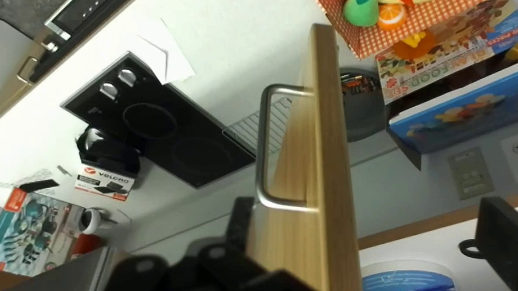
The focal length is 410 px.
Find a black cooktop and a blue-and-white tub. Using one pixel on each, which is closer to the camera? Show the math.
Black cooktop: pixel (162, 119), depth ≈ 114.1 cm
Blue-and-white tub: pixel (407, 282), depth ≈ 57.2 cm
Depths: 57.2 < 114.1
Answer: blue-and-white tub
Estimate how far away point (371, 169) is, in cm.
108.0
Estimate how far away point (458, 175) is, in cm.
92.4
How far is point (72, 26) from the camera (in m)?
1.244
